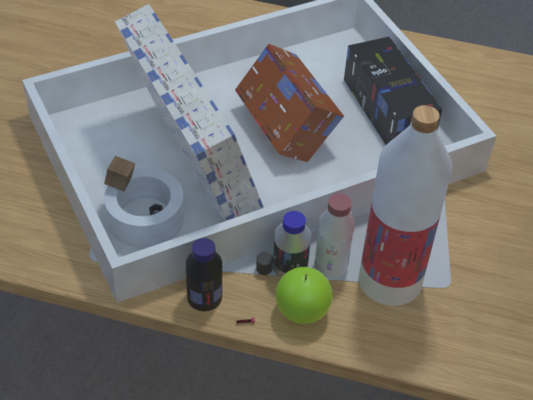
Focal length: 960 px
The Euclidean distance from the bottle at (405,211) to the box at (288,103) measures 0.34 metres.
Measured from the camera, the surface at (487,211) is 1.42 metres away.
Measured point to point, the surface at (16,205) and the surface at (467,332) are 0.66 metres apart.
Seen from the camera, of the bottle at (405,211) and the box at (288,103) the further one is the box.
